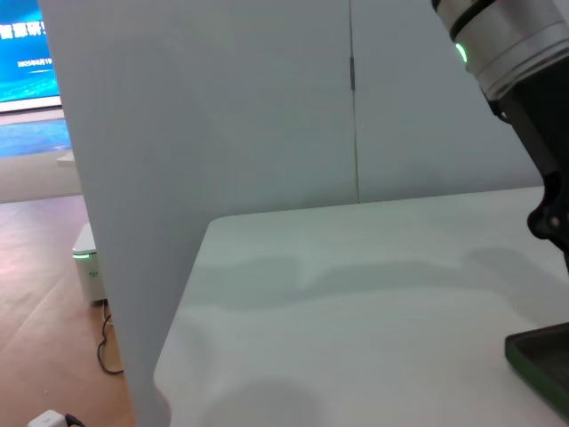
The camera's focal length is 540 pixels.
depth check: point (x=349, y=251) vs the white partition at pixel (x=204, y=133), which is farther The white partition at pixel (x=204, y=133).
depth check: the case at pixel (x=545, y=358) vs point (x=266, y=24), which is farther Point (x=266, y=24).
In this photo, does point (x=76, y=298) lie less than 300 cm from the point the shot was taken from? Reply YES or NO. YES
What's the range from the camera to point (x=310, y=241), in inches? The camera is 25.4 in from point (x=310, y=241).
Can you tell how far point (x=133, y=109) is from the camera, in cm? 74.0 cm, roughly.
